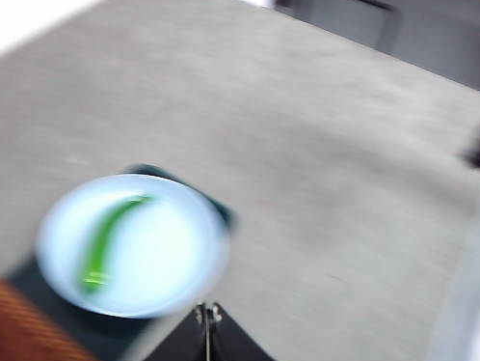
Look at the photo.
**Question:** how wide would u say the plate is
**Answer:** 23.0 centimetres.

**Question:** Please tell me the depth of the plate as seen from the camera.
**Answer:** 52.6 centimetres.

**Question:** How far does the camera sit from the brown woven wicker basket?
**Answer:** 42.6 centimetres.

